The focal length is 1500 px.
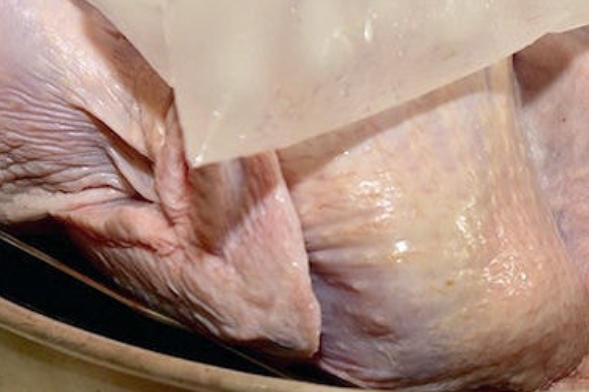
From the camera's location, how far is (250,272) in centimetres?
59

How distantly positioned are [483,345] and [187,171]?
14 cm

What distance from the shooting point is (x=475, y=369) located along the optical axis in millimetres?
603

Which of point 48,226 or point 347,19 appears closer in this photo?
point 347,19

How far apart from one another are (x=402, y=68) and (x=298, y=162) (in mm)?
57

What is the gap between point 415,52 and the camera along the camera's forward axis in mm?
559

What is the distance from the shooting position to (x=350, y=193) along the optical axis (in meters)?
0.58

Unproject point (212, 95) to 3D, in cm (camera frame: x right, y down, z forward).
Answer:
(-3, -4, 53)

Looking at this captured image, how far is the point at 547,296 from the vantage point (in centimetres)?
59

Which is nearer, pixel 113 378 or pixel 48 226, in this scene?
pixel 113 378

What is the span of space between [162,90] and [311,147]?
3.2 inches

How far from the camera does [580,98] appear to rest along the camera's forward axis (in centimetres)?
65

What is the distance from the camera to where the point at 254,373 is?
59 centimetres

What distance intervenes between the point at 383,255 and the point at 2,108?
0.63ft

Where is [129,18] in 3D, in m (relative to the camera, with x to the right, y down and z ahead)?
(-0.06, -0.07, 0.56)

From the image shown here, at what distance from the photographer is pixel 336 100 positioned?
1.79 feet

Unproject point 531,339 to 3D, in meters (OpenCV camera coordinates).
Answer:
(0.09, 0.06, 0.60)

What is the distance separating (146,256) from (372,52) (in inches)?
5.7

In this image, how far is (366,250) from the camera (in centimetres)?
58

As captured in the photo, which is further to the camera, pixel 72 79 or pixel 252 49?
pixel 72 79

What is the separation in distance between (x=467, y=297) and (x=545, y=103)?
0.12 m
